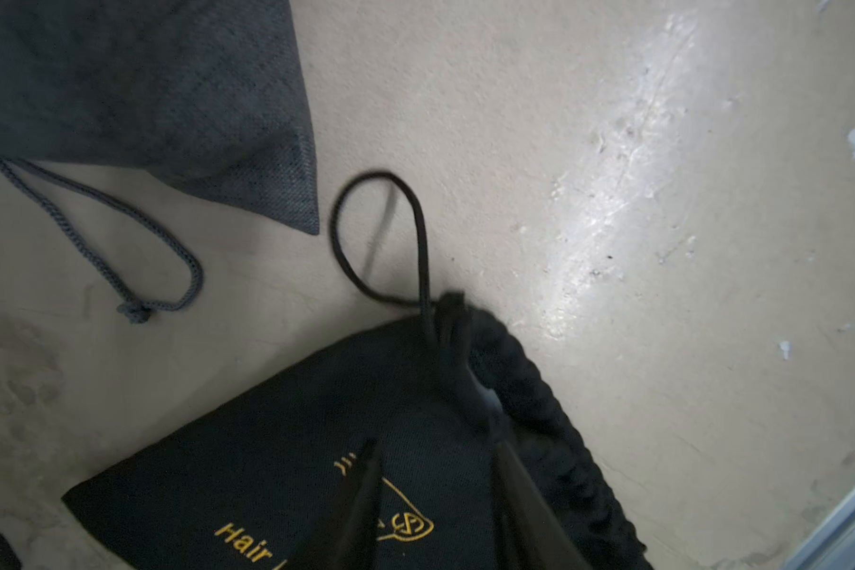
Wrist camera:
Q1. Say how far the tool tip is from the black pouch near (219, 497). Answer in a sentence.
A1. The separation between the fingertips and the black pouch near (219, 497) measures 5.5 in.

